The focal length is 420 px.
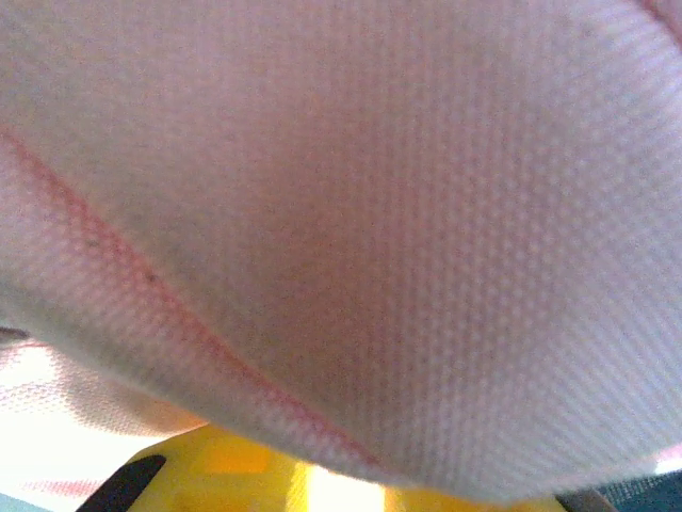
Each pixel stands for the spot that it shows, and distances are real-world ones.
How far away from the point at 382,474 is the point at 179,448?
3.2cm

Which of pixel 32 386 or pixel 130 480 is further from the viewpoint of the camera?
pixel 32 386

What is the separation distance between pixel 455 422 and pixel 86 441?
7.6 centimetres

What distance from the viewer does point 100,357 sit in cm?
6.1

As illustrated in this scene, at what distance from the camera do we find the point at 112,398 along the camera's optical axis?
83mm

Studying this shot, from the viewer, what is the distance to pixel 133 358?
6.1 cm

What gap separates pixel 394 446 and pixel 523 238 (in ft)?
0.120

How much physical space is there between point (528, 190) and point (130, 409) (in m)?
0.083

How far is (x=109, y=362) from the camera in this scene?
0.202 feet

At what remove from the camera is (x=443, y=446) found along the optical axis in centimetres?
6.2

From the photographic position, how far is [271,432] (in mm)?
62

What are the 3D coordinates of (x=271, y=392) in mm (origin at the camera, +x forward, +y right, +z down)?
(65, -10, 21)

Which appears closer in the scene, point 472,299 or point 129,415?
point 472,299

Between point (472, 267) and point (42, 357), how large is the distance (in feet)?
0.267

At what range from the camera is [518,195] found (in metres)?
0.062

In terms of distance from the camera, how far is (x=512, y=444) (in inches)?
2.42

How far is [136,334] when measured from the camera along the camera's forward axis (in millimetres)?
60

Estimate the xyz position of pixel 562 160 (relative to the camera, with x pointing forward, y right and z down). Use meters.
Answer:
(0.063, 0.033, -0.015)

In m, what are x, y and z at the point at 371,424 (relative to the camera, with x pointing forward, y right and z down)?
(0.064, 0.005, 0.025)
